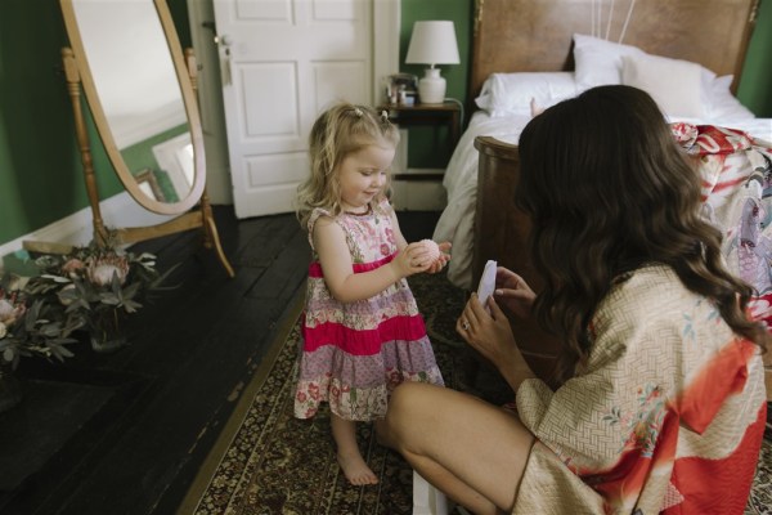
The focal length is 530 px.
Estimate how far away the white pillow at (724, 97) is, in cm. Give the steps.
Opposite edges: (708, 115), (754, 115)
Actual span ≈ 28.4 cm
Apparent span = 754 − 708 = 46 px
Distance = focal length × actual span ÷ apparent span = 530 × 28.4 ÷ 46 = 327.2 cm
